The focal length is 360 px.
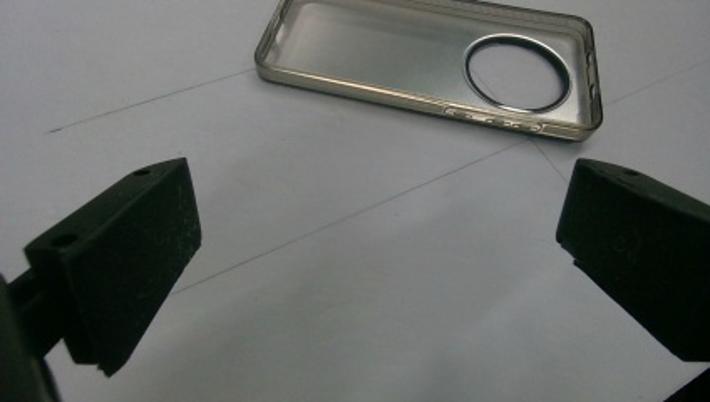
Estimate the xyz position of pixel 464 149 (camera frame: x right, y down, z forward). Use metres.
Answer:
(0.051, -0.024, 0.169)

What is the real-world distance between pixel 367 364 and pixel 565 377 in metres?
0.070

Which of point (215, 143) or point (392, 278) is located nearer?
point (392, 278)

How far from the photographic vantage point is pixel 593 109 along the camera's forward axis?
182mm

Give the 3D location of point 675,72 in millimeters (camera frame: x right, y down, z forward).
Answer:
(177, -71, 200)

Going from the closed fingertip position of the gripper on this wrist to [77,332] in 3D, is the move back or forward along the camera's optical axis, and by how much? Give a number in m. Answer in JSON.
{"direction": "back", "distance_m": 0.053}

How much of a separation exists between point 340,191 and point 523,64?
0.127m

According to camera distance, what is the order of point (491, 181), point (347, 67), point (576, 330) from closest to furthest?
point (576, 330) → point (491, 181) → point (347, 67)

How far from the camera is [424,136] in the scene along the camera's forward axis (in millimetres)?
171

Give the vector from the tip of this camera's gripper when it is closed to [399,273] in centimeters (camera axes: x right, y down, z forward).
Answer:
(1.2, 3.3, 3.3)

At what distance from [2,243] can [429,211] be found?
0.166 meters

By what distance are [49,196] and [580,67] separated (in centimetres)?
26.2

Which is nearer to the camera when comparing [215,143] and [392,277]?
[392,277]

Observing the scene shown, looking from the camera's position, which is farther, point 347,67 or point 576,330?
point 347,67

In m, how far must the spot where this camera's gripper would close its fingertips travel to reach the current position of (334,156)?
0.059

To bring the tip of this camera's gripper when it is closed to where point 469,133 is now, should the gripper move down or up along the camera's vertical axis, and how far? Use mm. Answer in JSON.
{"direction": "up", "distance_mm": 28}

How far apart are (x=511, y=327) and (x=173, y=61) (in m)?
0.197

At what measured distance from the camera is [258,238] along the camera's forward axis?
0.144 metres

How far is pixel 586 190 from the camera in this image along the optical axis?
8.1 centimetres

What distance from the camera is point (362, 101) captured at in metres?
0.179

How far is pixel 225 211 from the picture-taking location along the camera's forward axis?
14.8cm

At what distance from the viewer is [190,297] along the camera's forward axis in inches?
5.21

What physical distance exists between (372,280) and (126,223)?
3.66 inches

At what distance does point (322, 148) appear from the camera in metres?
0.165

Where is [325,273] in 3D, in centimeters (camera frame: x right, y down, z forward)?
(-1.1, 2.8, 13.9)

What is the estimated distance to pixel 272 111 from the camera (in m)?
0.172

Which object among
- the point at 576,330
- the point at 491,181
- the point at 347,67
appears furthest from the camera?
the point at 347,67
